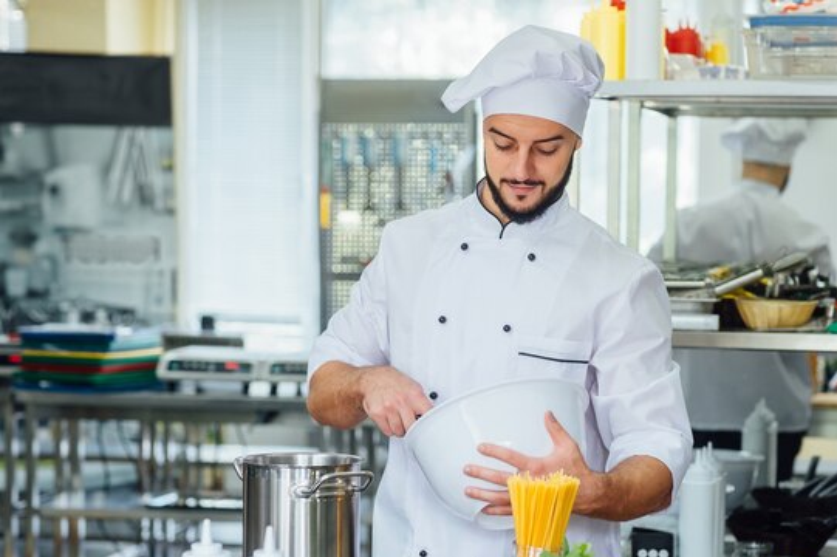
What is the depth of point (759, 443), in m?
4.734
